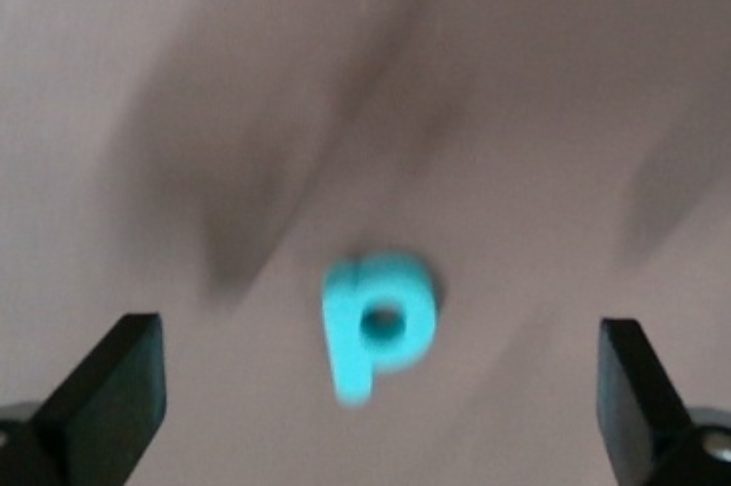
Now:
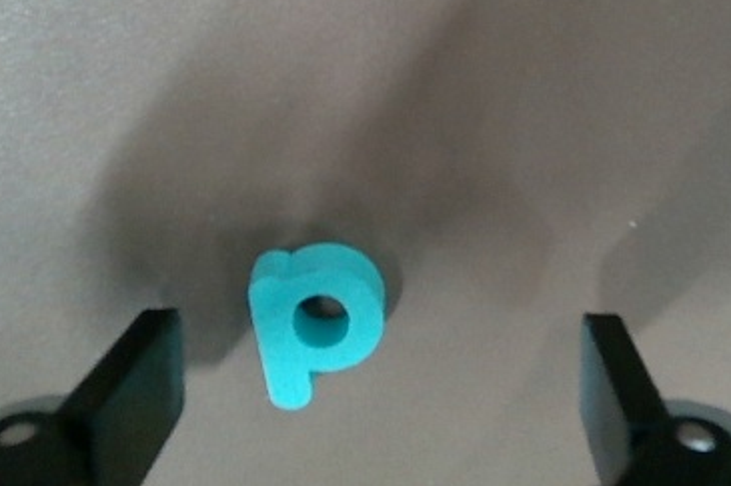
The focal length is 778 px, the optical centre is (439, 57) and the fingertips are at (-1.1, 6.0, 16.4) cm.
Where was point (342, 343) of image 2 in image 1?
[400, 344]
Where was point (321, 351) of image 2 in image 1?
[382, 351]
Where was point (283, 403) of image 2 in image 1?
[348, 399]
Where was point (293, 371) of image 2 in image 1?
[358, 370]
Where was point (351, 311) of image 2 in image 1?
[407, 318]
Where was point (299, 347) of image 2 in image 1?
[363, 349]
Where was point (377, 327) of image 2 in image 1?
[430, 327]
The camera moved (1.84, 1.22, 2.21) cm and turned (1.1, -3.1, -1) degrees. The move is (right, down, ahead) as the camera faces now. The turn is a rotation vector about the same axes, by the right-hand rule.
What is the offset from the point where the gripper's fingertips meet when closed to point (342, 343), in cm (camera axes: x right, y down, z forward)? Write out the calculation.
Match in image 1: (400, 344)
Lens distortion: small
Corrected for the turn = (400, 344) rotated by (-1.1, 3.1, 1) degrees = (437, 360)
Parallax in x = 437 - 342 = 95 px
Pixels from centre = 437 - 439 = -2 px
Depth = (focal length × move right - pixels from centre × move ahead) / parallax = (778 × 1.84 - (-2) × 2.21) / 95 = (1431.52 - (-4.42)) / 95 = 1435.94 / 95 = 15.1 cm
Right of the camera = (x - centre x) × depth / focal length = (342 - 439) × 15.1 / 778 = -1.9 cm
Down from the camera = (y - centre y) × depth / focal length = (343 - 57) × 15.1 / 778 = 5.6 cm
From the fingertips = (right, down, depth) - fingertips = (-1.9, 5.6, 15.1) - (-1.1, 6.0, 16.4) = (-0.8, -0.4, -1.3) cm
If I closed now, would that point be between the fingertips? yes
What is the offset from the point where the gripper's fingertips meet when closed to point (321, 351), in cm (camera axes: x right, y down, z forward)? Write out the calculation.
Match in image 1: (382, 351)
Lens distortion: small
Corrected for the turn = (382, 351) rotated by (-1.1, 3.1, 1) degrees = (419, 367)
Parallax in x = 419 - 321 = 98 px
Pixels from centre = 419 - 439 = -20 px
Depth = (focal length × move right - pixels from centre × move ahead) / parallax = (778 × 1.84 - (-20) × 2.21) / 98 = (1431.52 - (-44.2)) / 98 = 1475.72 / 98 = 15.1 cm
Right of the camera = (x - centre x) × depth / focal length = (321 - 439) × 15.1 / 778 = -2.3 cm
Down from the camera = (y - centre y) × depth / focal length = (351 - 57) × 15.1 / 778 = 5.7 cm
From the fingertips = (right, down, depth) - fingertips = (-2.3, 5.7, 15.1) - (-1.1, 6.0, 16.4) = (-1.2, -0.3, -1.3) cm
If I closed now, would that point be between the fingertips? yes
